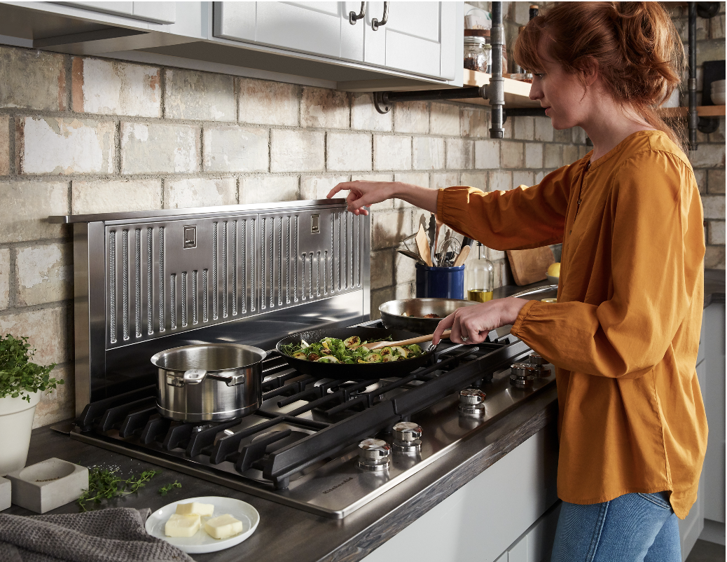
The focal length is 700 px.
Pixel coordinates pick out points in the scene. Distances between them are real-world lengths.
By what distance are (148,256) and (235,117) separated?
0.44m

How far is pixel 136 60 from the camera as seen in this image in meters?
1.43

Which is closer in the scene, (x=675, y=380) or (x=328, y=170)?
(x=675, y=380)

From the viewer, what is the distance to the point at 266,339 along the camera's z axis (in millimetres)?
1742

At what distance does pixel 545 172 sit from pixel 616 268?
2.22 m

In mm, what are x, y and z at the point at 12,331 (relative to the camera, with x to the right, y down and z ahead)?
(-634, 91, 1269)

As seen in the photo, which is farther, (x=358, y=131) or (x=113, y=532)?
(x=358, y=131)

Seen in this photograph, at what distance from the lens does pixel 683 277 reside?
3.82 ft

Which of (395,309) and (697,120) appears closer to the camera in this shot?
(395,309)

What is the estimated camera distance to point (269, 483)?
0.99 m

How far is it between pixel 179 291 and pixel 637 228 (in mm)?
922

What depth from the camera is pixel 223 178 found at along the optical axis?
1661mm

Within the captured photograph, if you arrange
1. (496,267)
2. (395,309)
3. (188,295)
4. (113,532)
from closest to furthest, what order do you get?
(113,532), (188,295), (395,309), (496,267)

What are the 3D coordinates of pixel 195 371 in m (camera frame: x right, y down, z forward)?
(-0.27, 0.14, 1.13)

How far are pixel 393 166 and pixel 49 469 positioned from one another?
60.0 inches

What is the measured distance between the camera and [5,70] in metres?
1.22

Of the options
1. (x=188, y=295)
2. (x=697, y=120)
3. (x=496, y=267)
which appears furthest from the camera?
(x=697, y=120)

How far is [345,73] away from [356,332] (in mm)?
637

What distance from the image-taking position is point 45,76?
1280 millimetres

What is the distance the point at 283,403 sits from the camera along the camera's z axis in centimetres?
128

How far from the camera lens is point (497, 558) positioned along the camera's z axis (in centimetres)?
127

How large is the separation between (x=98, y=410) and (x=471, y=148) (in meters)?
1.84

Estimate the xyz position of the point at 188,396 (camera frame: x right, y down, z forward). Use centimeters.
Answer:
(-29, 19, 115)
